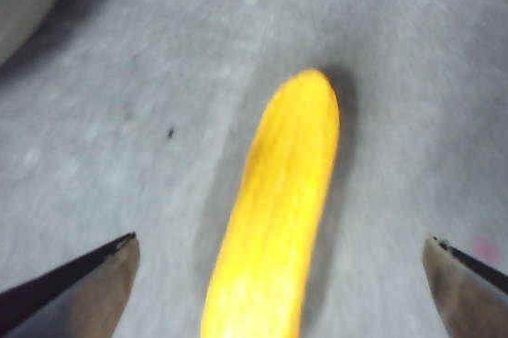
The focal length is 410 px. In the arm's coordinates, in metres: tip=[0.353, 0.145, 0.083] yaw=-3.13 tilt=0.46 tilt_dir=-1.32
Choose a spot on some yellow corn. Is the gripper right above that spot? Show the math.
Yellow corn: at (250, 324)
Where the gripper would land: (298, 235)
Error right in the image ~ -0.018 m
Error up in the image ~ -0.036 m
Image right, in the arm's axes = (cos(yaw), sin(yaw)) = (cos(-3.13), sin(-3.13)) = (-1.000, -0.012)
Image up, in the arm's axes = (-sin(yaw), cos(yaw)) = (0.012, -1.000)
Move = error right * image right + error up * image up = -0.018 * (-1.000, -0.012) + (-0.036) * (0.012, -1.000) = (0.018, 0.036) m
Target = tip + move = (0.353, 0.145) + (0.018, 0.036) = (0.371, 0.181) m
Distance to move = sqrt(0.018**2 + 0.036**2) = 0.040 m
Lined up (within 0.02 m)? 0.040 >= 0.02, so no
